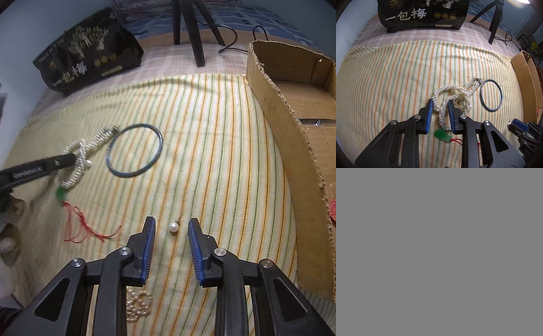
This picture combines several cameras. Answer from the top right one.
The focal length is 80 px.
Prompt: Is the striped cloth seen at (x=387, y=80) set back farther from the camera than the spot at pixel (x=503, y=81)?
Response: no

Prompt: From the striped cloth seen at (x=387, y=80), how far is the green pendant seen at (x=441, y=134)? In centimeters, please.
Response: 13.3 centimeters

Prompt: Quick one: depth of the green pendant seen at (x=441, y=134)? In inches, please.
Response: 4.3 inches

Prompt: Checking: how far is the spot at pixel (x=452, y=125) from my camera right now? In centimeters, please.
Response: 7.4 centimeters

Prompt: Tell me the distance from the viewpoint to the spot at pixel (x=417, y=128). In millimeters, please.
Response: 65 millimeters

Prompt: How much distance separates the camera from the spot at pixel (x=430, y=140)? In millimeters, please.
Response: 103 millimeters

